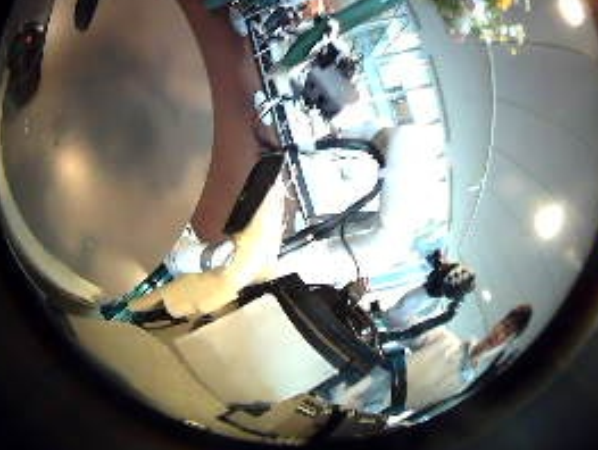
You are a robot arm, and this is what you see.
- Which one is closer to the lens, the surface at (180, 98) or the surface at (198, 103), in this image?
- the surface at (180, 98)
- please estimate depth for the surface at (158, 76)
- approx. 24.8 centimeters
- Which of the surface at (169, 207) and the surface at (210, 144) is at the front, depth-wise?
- the surface at (169, 207)
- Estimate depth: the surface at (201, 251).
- approx. 42.8 centimeters
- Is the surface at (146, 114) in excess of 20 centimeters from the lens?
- yes
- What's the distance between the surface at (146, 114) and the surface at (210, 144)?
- approx. 23.7 centimeters
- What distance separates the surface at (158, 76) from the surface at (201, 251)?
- approx. 47.0 centimeters
